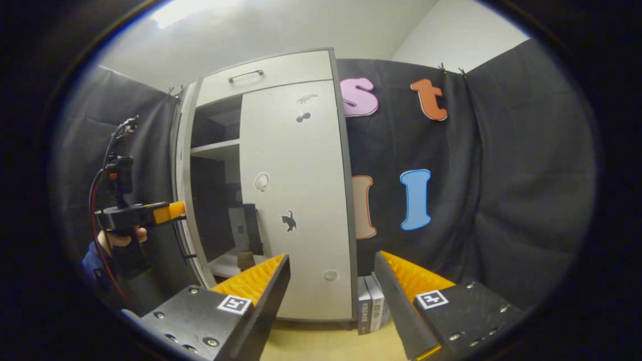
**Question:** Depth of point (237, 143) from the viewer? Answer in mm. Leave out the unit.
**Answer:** 463

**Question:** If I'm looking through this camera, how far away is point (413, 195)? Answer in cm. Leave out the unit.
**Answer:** 72.2

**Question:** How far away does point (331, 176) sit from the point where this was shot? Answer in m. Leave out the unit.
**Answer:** 0.420

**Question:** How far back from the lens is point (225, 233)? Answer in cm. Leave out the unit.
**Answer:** 68.5

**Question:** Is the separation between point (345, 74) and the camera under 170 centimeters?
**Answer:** Yes.

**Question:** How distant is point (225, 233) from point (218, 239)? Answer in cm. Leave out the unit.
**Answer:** 6.2

